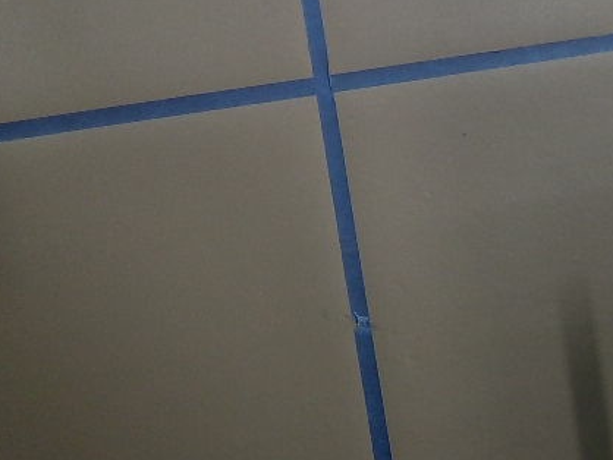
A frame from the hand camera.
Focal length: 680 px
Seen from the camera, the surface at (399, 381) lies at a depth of 0.38m.
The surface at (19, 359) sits 0.39m from the camera.
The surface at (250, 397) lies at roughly 0.38m from the camera.
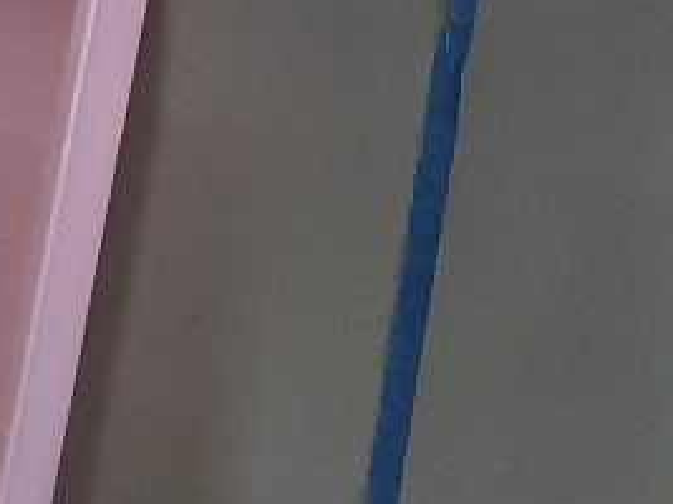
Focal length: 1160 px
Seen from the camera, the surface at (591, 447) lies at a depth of 0.35m.
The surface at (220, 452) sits 0.35m from the camera.
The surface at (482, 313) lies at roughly 0.35m from the camera.
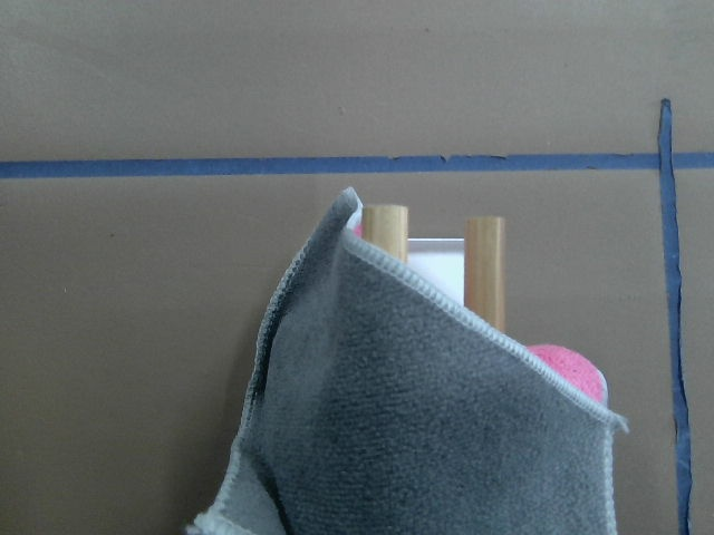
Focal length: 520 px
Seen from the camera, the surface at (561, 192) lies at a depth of 0.31m.
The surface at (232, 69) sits 0.31m from the camera.
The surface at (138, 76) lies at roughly 0.31m from the camera.
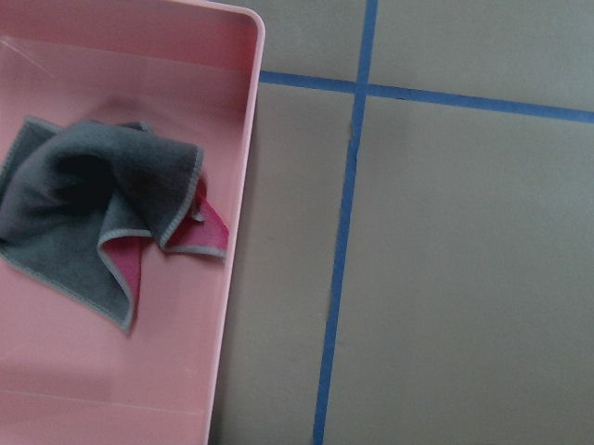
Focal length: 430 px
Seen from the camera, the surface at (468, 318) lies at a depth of 0.39m.
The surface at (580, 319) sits 0.39m from the camera.
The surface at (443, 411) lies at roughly 0.39m from the camera.
